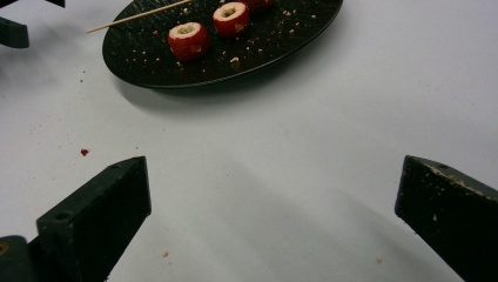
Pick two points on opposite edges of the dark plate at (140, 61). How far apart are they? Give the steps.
True span ≈ 17.9 cm
Edges: (104, 61), (335, 15)
Apparent span = √((335 - 104)² + (61 - 15)²) = 236 px
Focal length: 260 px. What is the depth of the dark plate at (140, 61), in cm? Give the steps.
Distance = focal length · true span / apparent span = 260 · 17.9 / 236 = 19.7 cm
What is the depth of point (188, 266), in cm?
12.0
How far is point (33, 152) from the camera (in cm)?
19.1
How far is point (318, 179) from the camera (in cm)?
13.2
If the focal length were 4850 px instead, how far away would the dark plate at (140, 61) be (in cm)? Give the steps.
Distance = focal length · true span / apparent span = 4850 · 17.9 / 236 = 367.9 cm
